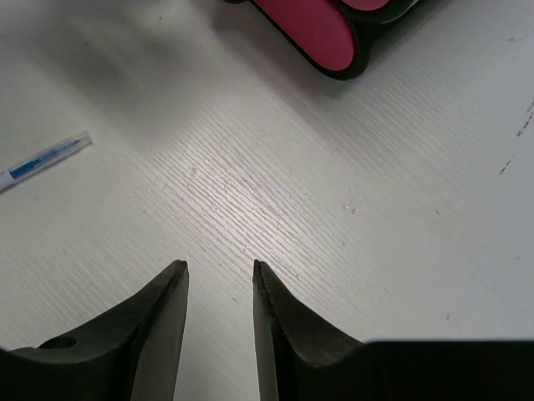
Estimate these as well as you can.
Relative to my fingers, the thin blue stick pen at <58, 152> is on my left.
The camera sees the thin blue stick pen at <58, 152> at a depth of 10 inches.
